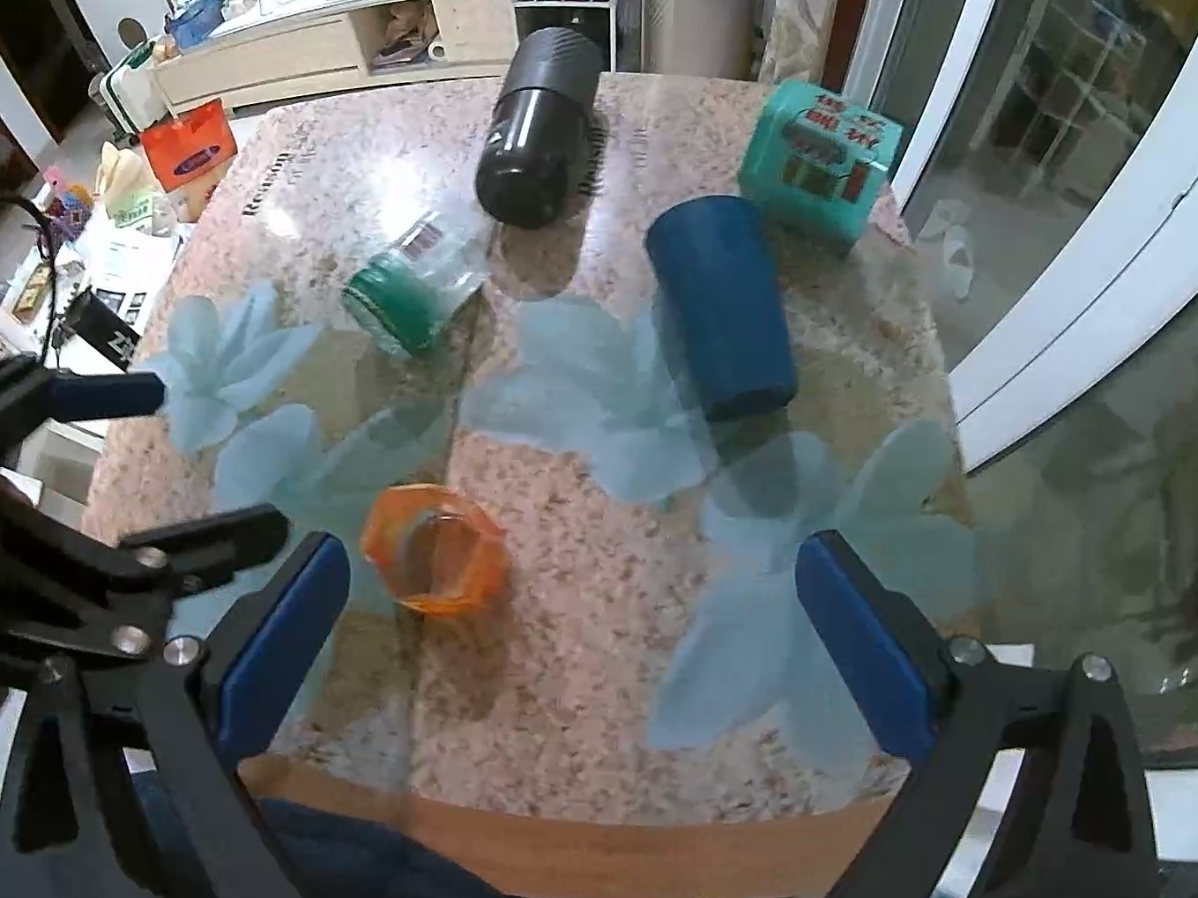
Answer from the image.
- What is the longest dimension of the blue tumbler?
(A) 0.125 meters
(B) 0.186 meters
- A
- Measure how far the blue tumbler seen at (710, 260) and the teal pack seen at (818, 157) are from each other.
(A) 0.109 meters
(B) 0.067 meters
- A
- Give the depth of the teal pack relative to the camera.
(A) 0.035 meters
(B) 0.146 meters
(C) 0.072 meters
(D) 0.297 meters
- D
